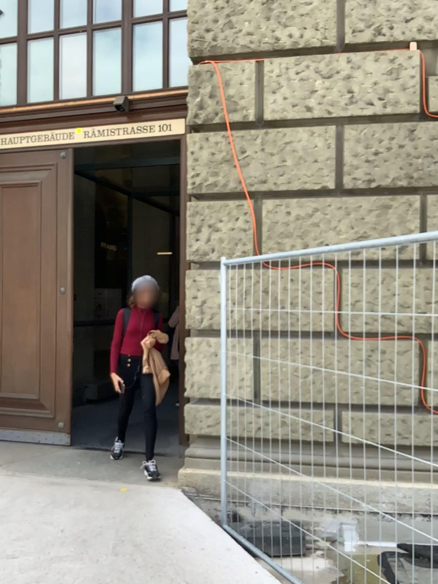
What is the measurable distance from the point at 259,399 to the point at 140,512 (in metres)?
1.16

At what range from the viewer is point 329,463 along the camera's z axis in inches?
174

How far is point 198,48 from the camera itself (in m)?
4.68

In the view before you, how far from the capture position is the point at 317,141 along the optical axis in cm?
450

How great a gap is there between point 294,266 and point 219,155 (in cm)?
99

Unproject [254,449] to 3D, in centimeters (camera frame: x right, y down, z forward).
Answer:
(26, 114, 452)

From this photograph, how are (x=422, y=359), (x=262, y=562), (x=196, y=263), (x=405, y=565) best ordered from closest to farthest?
1. (x=262, y=562)
2. (x=405, y=565)
3. (x=422, y=359)
4. (x=196, y=263)

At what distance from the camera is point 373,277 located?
432cm

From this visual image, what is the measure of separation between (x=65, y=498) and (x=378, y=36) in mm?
3947

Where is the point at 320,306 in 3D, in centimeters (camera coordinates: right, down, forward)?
(72, 11, 444)

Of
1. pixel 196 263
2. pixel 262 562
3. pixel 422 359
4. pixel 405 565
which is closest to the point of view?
pixel 262 562

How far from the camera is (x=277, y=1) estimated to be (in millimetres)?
4568

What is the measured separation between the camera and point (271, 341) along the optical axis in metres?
4.51

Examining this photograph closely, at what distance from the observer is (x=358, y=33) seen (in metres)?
4.52

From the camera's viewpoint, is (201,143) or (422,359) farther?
(201,143)

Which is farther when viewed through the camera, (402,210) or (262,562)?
(402,210)

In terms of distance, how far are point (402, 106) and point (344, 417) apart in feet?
7.29

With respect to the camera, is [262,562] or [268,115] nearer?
[262,562]

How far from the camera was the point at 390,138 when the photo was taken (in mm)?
4426

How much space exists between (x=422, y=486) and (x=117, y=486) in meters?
2.17

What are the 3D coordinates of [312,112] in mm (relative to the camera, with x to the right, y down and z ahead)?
(668, -1290, 4522)

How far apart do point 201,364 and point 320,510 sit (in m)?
1.33

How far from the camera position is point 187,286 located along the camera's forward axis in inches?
183
